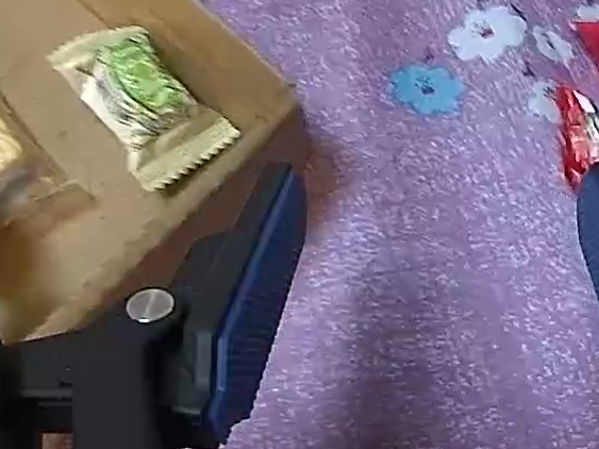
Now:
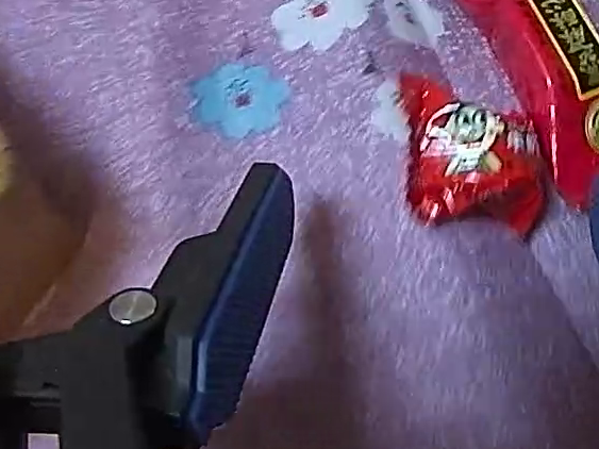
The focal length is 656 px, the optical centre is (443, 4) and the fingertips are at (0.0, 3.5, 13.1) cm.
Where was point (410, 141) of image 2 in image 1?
[561, 122]
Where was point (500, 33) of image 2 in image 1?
out of view
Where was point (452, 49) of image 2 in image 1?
[579, 69]
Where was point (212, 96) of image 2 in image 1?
[404, 84]
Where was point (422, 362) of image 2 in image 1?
[550, 316]
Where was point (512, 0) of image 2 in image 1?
out of view
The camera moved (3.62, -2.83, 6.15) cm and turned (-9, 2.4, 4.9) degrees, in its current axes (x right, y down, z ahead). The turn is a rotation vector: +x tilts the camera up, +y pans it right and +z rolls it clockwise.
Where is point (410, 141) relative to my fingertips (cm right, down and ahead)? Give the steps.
In image 1: (561, 122)
Lens distortion: small
Corrected for the turn = (561, 122) rotated by (9, -2.4, -4.9) degrees = (536, 8)
Shift in y = 8 - 141 = -133 px
Pixels from centre = 8 - 4 = 4 px
Depth = (focal length · move down - pixels from centre · move ahead) / shift = (656 · (-2.83) - 4 · 6.15) / (-133) = (-1856.48 - 24.6) / (-133) = -1881.08 / (-133) = 14.1 cm
Right of the camera = (x - centre x) · depth / focal length = (410 - 443) · 14.1 / 656 = -0.7 cm
Down from the camera = (y - centre y) · depth / focal length = (141 - 4) · 14.1 / 656 = 2.9 cm
Offset = (right, down, depth) - fingertips = (-0.7, 2.9, 14.1) - (0.0, 3.5, 13.1) = (-0.7, -0.6, 1.0) cm
Would closing now pinch that exact spot? maybe
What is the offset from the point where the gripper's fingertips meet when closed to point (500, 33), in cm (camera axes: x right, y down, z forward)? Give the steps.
In image 1: out of view, so can't triangulate
Estimated depth ≈ 16.2 cm
Right of the camera = (x - centre x) · depth / focal length = (500 - 443) · 16.2 / 656 = 1.4 cm
Down from the camera = (y - centre y) · depth / focal length = (33 - 4) · 16.2 / 656 = 0.7 cm
Offset = (right, down, depth) - fingertips = (1.4, 0.7, 16.2) - (0.0, 3.5, 13.1) = (1.4, -2.8, 3.1) cm
Would closing now pinch that exact spot? no
